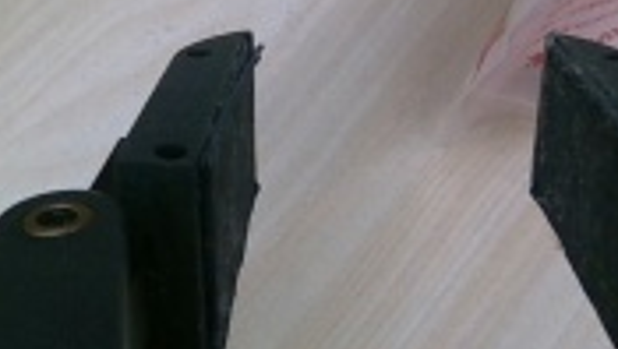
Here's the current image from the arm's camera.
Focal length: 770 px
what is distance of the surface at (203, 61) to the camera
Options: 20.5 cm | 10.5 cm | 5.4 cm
10.5 cm
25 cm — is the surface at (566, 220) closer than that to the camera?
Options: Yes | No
Yes
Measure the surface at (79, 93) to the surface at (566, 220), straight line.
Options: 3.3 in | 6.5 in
6.5 in
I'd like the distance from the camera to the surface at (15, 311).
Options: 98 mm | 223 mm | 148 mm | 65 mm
65 mm
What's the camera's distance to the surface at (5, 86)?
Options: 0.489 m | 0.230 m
0.230 m
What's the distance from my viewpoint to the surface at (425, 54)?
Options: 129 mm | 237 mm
237 mm
